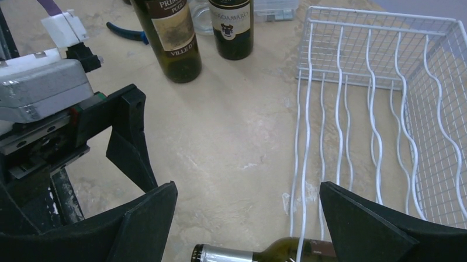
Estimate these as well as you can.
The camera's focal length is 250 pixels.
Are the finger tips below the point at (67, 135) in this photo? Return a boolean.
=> True.
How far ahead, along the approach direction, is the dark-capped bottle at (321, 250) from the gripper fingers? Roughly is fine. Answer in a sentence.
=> To be level with the dark-capped bottle at (321, 250), the gripper must still advance 2 centimetres.
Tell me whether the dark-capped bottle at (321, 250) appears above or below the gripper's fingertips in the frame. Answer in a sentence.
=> The dark-capped bottle at (321, 250) appears below the gripper's fingertips in the frame.
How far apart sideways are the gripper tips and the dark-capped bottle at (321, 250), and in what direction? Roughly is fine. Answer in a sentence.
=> The left/right gap between the gripper fingers and the dark-capped bottle at (321, 250) measures 7 centimetres right.
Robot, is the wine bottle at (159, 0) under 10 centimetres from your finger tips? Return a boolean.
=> False
